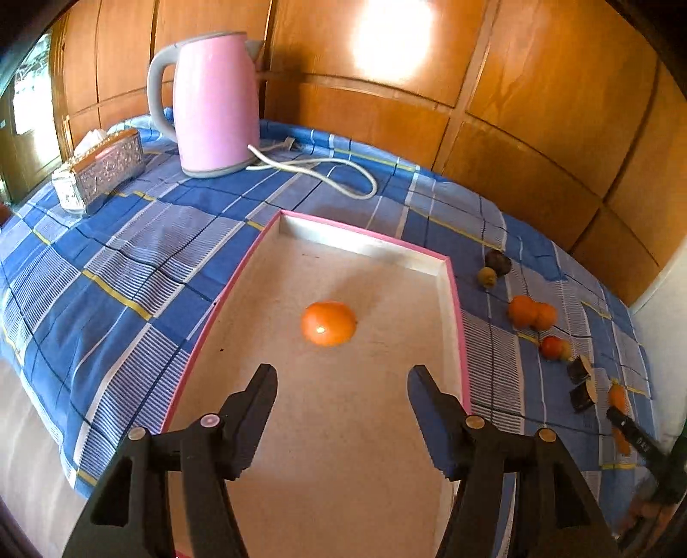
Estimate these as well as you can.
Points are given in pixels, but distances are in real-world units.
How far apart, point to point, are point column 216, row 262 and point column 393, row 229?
Approx. 21.5 centimetres
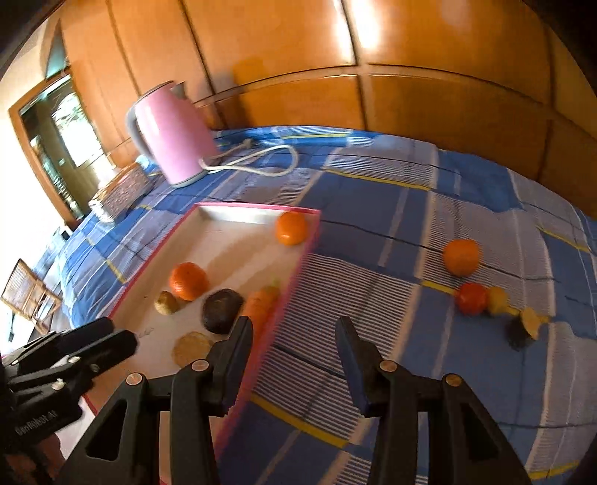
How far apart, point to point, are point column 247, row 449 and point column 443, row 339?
Approx. 17.8 centimetres
